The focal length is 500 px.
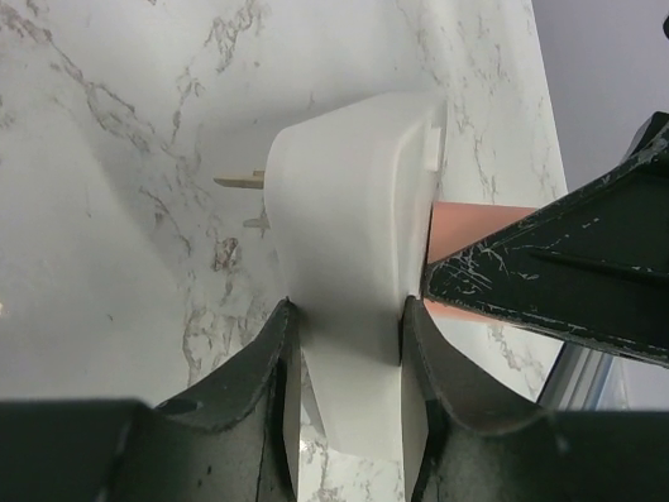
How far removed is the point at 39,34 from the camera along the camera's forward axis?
0.129 m

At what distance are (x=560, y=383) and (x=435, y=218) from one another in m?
0.309

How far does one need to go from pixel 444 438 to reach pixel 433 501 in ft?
0.058

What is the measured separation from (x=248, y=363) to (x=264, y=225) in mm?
90

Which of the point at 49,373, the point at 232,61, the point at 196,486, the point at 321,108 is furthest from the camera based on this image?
the point at 321,108

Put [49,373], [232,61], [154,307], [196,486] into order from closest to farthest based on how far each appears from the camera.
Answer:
[196,486] → [49,373] → [154,307] → [232,61]

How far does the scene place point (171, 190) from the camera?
15.5cm

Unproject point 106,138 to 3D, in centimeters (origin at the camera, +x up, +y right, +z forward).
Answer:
(3.1, -6.3, 14.1)

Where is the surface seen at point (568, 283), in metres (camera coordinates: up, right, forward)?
(-0.010, 0.074, 0.152)

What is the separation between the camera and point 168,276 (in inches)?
6.03

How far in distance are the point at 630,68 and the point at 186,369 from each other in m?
0.460

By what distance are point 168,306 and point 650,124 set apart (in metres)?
0.196

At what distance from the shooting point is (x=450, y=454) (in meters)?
0.062

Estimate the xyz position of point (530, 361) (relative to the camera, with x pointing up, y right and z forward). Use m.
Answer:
(-0.082, 0.147, 0.362)

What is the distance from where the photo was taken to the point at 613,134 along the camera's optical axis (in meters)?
0.460

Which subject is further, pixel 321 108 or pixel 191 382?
pixel 321 108

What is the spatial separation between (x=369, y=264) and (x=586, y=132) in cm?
44.8

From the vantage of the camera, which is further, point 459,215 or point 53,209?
point 459,215

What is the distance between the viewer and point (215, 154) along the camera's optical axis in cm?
16.7

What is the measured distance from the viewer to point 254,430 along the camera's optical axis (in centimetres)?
6.9

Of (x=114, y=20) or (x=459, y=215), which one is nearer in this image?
(x=114, y=20)

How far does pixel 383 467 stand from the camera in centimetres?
22.8

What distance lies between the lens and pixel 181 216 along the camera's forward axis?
0.157 meters
